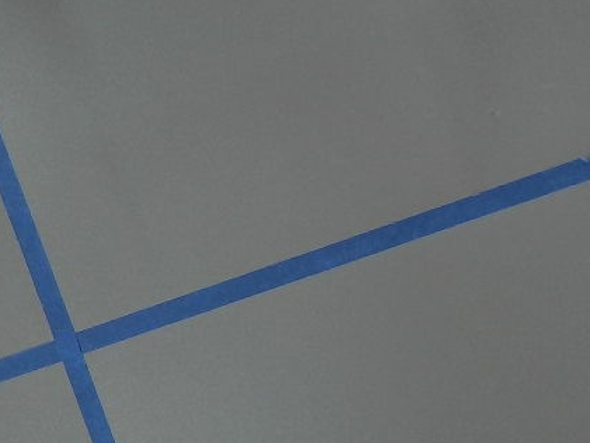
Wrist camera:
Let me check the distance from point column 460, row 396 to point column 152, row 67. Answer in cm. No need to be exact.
19 centimeters
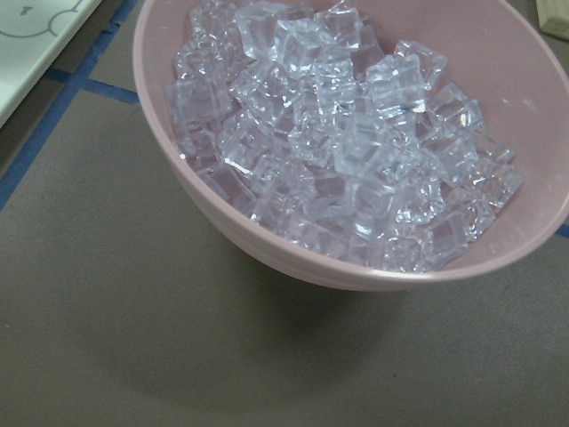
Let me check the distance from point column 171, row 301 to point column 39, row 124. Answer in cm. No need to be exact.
14 centimeters
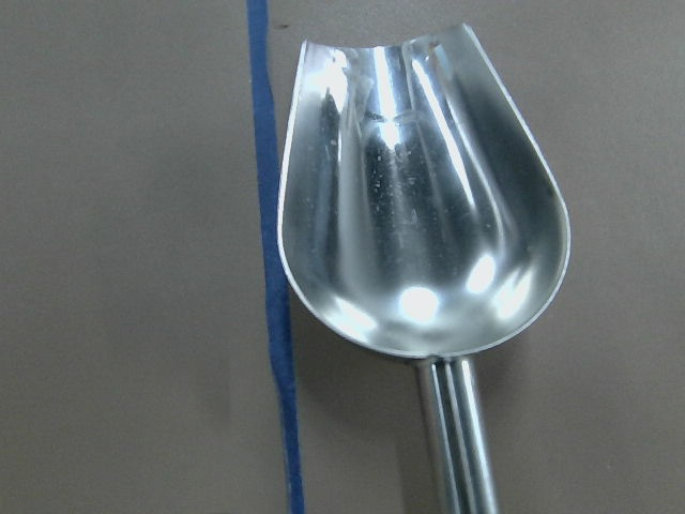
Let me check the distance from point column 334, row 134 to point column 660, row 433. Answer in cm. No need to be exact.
18 centimeters
